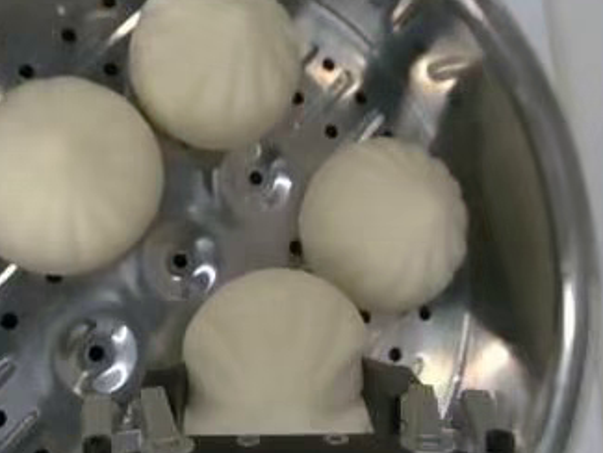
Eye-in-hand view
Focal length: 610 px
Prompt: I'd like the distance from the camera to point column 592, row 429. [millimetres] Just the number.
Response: 474

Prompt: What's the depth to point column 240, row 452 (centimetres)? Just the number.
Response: 15.5

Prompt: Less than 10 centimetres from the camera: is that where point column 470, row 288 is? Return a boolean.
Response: false

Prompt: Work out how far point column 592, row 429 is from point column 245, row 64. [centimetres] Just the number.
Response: 40.0

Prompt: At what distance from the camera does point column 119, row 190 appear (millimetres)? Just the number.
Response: 218

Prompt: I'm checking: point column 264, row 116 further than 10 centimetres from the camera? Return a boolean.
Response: true

